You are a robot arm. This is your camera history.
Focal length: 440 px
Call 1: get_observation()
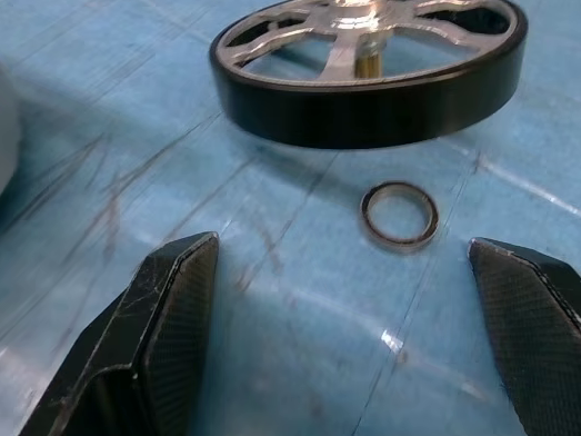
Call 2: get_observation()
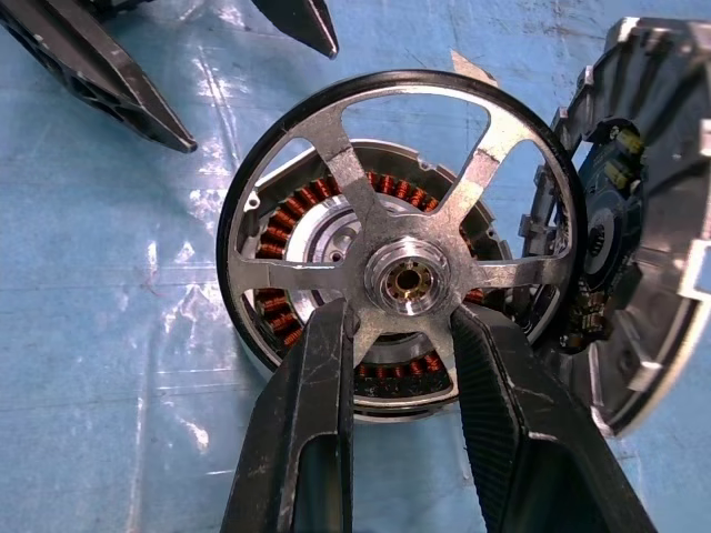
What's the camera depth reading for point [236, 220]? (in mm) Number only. 102
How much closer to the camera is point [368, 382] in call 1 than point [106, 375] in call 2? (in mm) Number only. 43
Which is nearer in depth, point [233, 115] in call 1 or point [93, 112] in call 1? point [233, 115] in call 1
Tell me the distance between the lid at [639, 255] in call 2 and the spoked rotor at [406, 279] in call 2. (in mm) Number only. 47
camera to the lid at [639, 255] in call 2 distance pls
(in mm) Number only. 85
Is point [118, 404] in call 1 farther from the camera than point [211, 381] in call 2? No.
